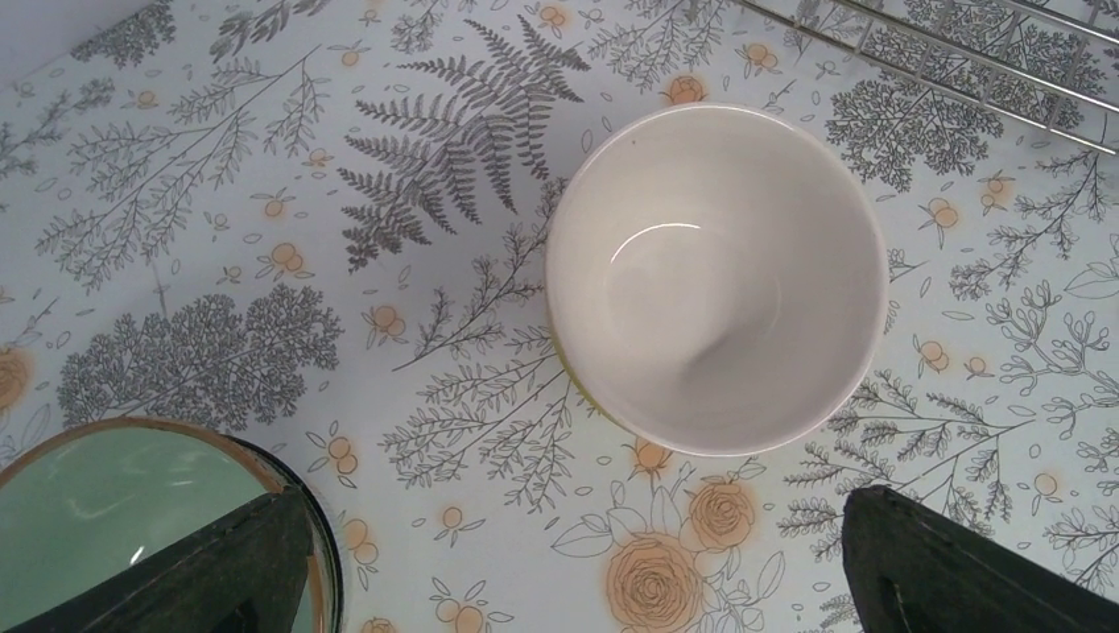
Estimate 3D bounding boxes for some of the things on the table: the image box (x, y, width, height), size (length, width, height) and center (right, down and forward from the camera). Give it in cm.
- white bowl: [545, 104, 343, 352], [11.1, 10.8, 8.5], [5.3, -0.6, 21.7] cm

